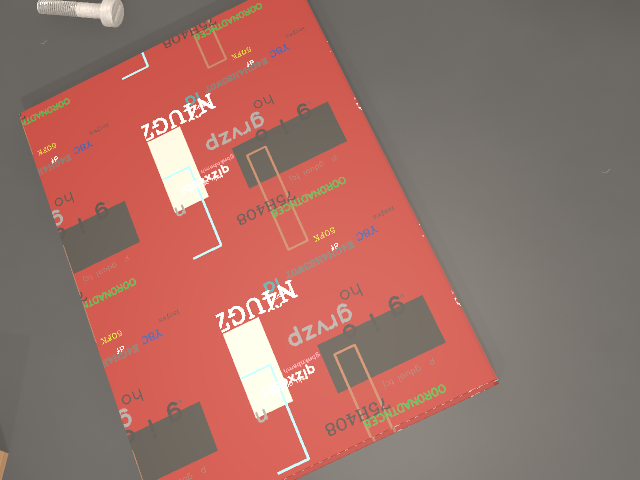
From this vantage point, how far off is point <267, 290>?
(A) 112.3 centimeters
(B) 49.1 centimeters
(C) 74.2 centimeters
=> (B) 49.1 centimeters
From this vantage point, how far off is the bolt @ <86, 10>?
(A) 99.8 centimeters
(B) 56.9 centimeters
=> (B) 56.9 centimeters
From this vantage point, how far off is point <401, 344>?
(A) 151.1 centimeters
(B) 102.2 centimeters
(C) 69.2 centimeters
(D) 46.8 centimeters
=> (D) 46.8 centimeters
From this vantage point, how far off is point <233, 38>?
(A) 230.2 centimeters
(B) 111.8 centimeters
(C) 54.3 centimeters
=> (C) 54.3 centimeters
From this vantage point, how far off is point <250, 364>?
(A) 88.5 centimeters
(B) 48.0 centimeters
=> (B) 48.0 centimeters
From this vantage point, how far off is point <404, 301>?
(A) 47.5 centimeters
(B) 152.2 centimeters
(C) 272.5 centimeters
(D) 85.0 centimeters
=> (A) 47.5 centimeters
